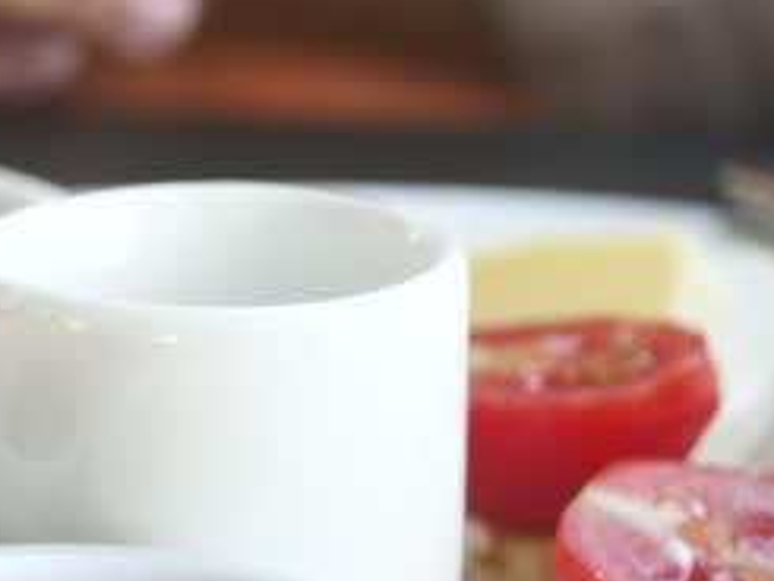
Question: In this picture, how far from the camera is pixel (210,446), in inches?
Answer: 16.4 inches, roughly.

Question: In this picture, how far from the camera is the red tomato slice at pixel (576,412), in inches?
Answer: 18.7 inches, roughly.

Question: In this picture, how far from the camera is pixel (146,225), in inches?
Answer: 18.2 inches, roughly.

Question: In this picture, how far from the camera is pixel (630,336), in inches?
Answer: 19.7 inches, roughly.

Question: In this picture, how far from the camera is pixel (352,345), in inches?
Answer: 16.5 inches, roughly.

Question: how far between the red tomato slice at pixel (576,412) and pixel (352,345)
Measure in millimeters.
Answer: Straight line: 68 millimeters.

